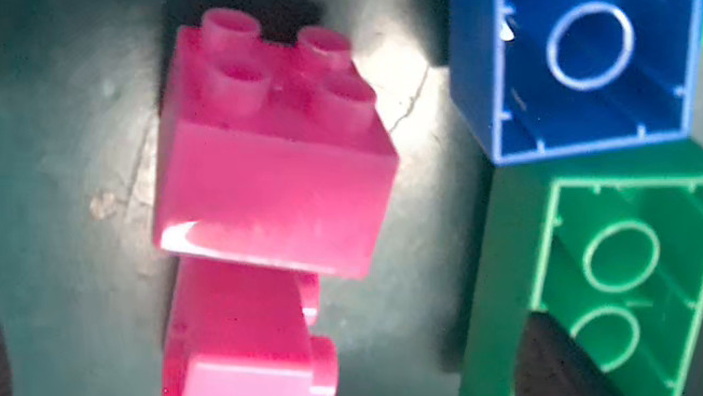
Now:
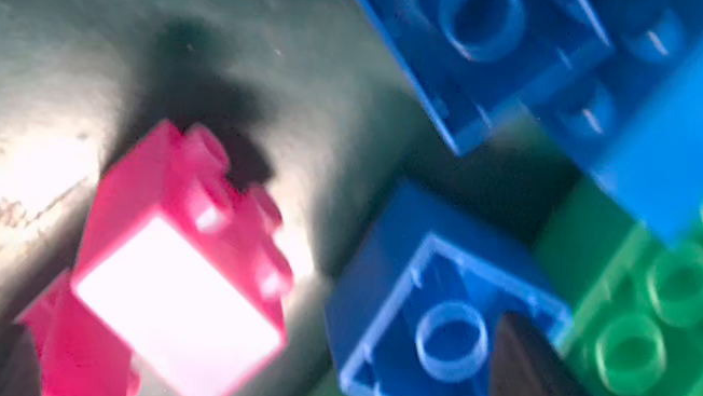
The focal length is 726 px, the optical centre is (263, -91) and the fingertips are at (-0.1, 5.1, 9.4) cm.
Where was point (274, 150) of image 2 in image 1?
out of view
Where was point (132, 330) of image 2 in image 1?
[246, 248]
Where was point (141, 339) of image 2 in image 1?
[260, 250]
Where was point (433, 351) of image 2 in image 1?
[576, 68]
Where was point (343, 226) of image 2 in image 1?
[431, 5]
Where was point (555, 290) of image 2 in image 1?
out of view
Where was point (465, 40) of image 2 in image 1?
out of view
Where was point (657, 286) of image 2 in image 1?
out of view
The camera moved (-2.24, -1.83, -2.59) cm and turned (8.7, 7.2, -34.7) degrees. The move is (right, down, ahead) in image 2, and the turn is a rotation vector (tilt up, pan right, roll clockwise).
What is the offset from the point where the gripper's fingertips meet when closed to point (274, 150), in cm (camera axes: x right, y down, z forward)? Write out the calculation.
Same point in image 1: out of view, so can't triangulate
Depth: about 14.7 cm
Right of the camera: about 0.2 cm
Down from the camera: about 4.5 cm
From the fingertips = (right, down, depth) - fingertips = (0.2, 4.5, 14.7) - (-0.1, 5.1, 9.4) = (0.3, -0.6, 5.3) cm
Is that point where the fingertips would close? no
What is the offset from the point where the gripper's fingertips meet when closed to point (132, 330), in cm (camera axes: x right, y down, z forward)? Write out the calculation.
Same point in image 1: (246, 248)
Lens distortion: small
Corrected for the turn = (246, 248) rotated by (-8.7, -7.2, 34.7) degrees = (-94, 290)
Shift in x = -94 - 132 = -226 px
Pixels from centre = -94 - 263 = -357 px
Depth = (focal length * move right - pixels from centre * move ahead) / shift = (726 * (-2.24) - (-357) * (-2.59)) / (-226) = (-1626.24 - 924.63) / (-226) = -2550.87 / (-226) = 11.3 cm
Right of the camera: about -2.0 cm
Down from the camera: about 6.1 cm
From the fingertips = (right, down, depth) - fingertips = (-2.0, 6.1, 11.3) - (-0.1, 5.1, 9.4) = (-1.9, 1.0, 1.9) cm
Is that point where the fingertips would close? maybe
